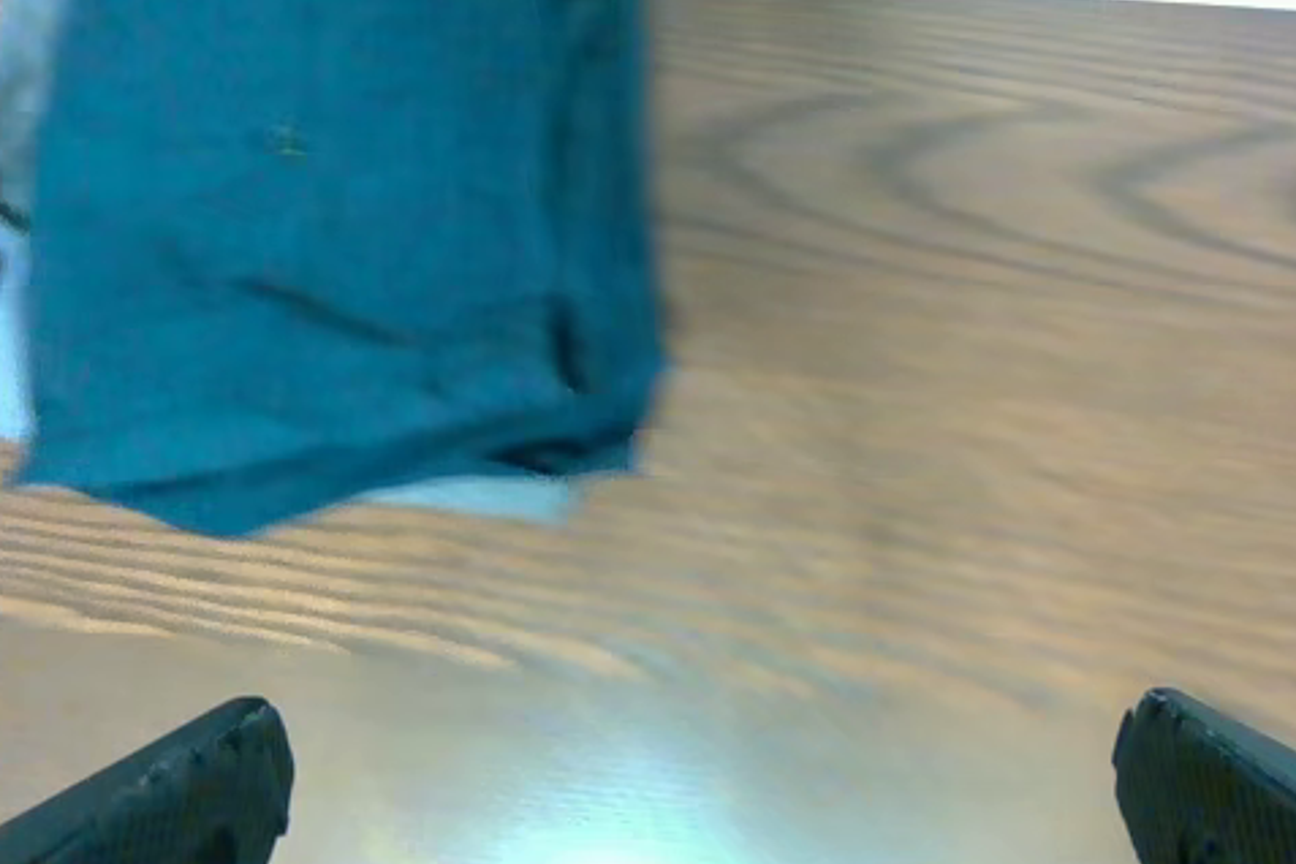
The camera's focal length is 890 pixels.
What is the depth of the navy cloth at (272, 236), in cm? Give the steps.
Real size ≈ 26.2 cm
Edges: (33, 236), (650, 236)
Apparent size = 650 − 33 = 617 px
Distance from the camera = focal length × real size ÷ apparent size = 890 × 26.2 ÷ 617 = 37.8 cm
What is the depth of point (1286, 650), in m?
0.389
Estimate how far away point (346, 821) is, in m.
0.382
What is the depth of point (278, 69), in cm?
38.5
